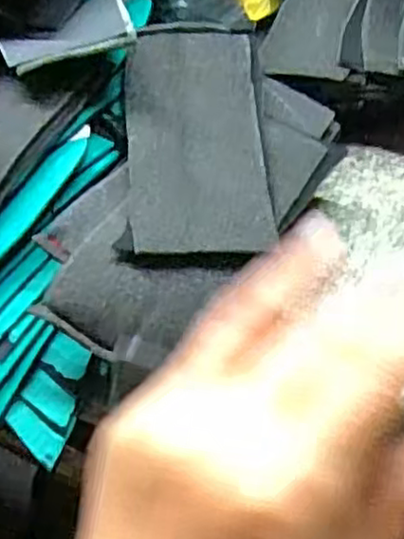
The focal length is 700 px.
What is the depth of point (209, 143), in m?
0.40
